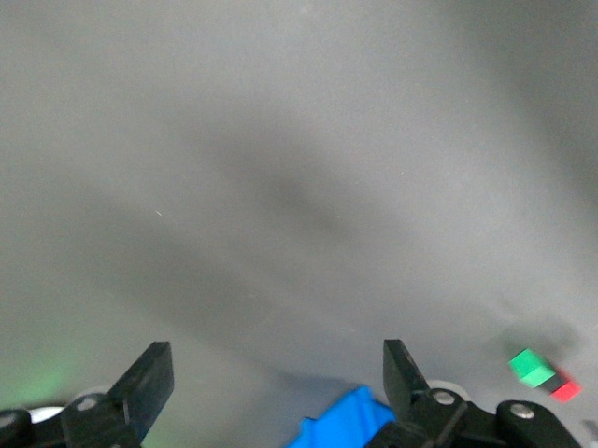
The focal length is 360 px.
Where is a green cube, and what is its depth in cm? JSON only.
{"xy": [533, 371], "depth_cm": 53.5}
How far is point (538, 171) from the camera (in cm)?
42.1
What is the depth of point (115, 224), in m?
0.43
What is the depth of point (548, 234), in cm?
46.3
